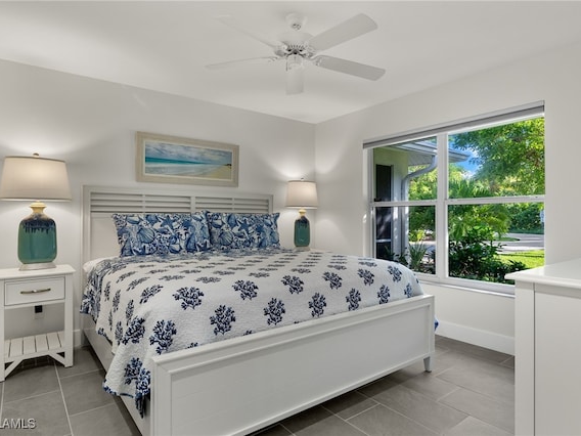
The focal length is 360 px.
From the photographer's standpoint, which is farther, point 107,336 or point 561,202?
point 561,202

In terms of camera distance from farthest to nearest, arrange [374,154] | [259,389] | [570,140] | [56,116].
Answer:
1. [374,154]
2. [56,116]
3. [570,140]
4. [259,389]

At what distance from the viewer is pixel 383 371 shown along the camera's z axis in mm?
2323

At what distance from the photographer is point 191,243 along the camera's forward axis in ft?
10.7

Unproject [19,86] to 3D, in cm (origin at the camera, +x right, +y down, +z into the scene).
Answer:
(-223, -108, 300)

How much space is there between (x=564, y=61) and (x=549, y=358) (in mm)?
2634

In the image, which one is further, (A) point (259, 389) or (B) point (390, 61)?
(B) point (390, 61)

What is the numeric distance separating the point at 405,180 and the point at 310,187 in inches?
44.0

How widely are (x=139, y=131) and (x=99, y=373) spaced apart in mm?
2186

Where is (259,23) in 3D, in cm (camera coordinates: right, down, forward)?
(-20, -128, 238)

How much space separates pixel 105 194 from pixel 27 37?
1.34 meters

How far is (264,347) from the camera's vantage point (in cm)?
178

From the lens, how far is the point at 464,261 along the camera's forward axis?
354 cm

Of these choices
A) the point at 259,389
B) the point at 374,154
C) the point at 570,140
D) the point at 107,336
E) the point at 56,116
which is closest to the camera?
the point at 259,389

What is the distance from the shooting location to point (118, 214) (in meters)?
3.22

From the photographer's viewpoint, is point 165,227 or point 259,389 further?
point 165,227

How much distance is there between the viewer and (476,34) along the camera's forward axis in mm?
2535

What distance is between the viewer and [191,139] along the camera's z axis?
3.88m

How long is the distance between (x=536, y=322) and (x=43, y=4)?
2.98 meters

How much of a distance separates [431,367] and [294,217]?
258cm

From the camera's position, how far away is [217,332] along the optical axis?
170 centimetres

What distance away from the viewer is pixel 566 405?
1.02 m

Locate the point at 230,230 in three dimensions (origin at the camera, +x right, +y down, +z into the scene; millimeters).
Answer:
(-582, 124, 3531)
